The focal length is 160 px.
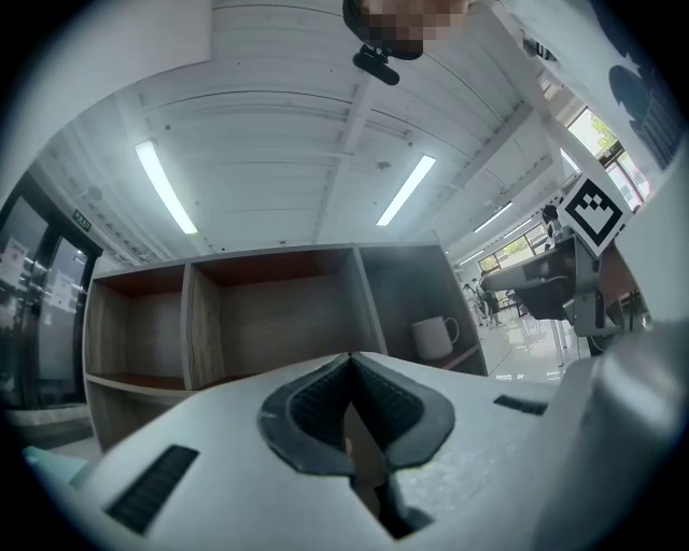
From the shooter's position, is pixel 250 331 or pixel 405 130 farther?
pixel 405 130

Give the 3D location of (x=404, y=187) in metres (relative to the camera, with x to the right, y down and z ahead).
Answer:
(0.680, -1.021, 1.732)

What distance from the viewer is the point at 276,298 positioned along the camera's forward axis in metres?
0.359

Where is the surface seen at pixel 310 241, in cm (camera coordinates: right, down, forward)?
(-69.5, -62.2, 304.7)

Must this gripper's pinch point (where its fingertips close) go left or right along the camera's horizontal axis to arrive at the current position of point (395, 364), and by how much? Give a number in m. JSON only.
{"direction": "right", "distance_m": 0.020}

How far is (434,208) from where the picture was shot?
274.2cm

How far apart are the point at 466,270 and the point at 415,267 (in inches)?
196.72

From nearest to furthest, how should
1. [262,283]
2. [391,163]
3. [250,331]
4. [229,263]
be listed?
[229,263]
[250,331]
[262,283]
[391,163]

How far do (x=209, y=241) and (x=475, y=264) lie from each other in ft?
20.580

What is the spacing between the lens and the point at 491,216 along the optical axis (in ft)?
9.499

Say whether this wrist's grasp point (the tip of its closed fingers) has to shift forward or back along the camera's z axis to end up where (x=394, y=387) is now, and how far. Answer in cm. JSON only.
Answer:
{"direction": "back", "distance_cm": 4.5}

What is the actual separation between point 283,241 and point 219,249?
3.998 feet

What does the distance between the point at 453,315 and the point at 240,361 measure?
1.687 ft

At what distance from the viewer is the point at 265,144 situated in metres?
1.267

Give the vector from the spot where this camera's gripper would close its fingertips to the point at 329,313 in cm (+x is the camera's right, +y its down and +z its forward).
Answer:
(-4.8, 4.2, 27.0)

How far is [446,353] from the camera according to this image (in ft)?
1.011

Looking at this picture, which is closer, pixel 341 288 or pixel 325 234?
pixel 341 288

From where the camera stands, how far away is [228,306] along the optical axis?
317mm

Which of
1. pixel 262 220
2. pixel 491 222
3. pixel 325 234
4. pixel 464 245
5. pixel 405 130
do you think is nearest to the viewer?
pixel 405 130

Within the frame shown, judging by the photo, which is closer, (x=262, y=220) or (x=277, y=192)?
(x=277, y=192)

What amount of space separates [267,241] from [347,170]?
189.0 centimetres

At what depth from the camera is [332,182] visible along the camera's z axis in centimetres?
177.4

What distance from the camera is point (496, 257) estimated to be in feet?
11.804

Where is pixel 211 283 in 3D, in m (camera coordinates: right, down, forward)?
(-0.278, 0.020, 0.278)

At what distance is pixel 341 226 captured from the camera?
283.1cm

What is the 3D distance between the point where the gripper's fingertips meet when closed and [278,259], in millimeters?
233

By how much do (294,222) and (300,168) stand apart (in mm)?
957
